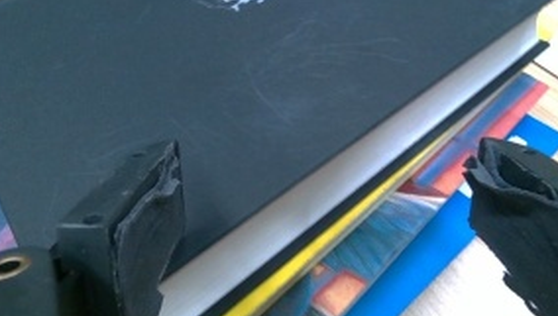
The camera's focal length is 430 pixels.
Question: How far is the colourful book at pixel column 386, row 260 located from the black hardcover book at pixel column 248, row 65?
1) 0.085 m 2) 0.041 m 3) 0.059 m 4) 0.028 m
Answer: 1) 0.085 m

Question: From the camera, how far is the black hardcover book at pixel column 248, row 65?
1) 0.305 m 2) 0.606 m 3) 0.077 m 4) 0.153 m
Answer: 4) 0.153 m

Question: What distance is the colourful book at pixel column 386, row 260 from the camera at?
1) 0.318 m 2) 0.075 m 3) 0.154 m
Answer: 3) 0.154 m

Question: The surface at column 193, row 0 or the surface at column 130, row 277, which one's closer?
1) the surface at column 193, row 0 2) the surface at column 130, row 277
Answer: 2) the surface at column 130, row 277

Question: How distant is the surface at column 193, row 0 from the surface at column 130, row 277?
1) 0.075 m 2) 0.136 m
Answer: 2) 0.136 m

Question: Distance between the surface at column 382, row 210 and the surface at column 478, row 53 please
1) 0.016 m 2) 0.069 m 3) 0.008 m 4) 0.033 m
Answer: 2) 0.069 m

